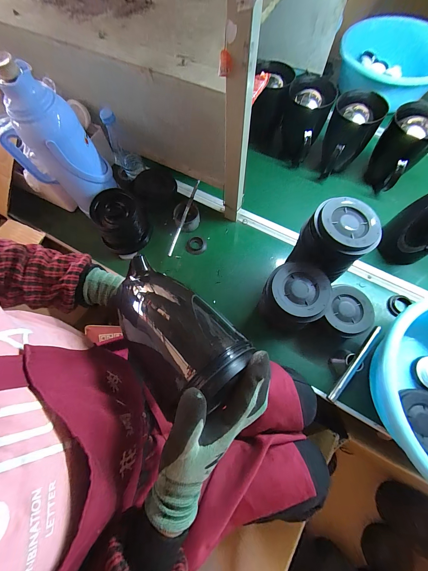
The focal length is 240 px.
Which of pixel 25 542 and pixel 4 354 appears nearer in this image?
pixel 25 542

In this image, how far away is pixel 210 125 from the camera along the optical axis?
514 mm

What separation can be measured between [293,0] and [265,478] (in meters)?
0.937

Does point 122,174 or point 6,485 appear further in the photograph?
point 122,174

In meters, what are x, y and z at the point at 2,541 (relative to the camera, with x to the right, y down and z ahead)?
(-0.131, 0.158, 0.148)

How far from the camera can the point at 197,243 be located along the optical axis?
691 millimetres

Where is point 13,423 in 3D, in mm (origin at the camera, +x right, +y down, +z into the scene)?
(-147, 101, 175)

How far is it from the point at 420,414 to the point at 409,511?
0.460m

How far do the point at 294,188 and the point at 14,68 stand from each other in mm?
661

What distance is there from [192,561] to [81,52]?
93.2cm

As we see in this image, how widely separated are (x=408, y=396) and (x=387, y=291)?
0.784ft

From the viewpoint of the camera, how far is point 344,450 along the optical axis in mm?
783

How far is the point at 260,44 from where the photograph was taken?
1.951 ft

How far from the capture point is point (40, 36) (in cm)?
46.0

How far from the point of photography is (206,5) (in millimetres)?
422

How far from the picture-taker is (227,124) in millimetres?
495

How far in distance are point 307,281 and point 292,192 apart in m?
0.387

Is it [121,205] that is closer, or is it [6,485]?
[6,485]

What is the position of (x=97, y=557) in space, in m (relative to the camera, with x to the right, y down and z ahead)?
(-0.122, 0.284, 0.250)

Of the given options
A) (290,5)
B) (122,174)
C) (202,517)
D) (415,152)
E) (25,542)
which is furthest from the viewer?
(122,174)

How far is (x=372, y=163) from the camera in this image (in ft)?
2.137

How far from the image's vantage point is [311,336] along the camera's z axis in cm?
58.8

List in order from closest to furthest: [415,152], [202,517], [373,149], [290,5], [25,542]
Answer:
1. [25,542]
2. [202,517]
3. [290,5]
4. [415,152]
5. [373,149]
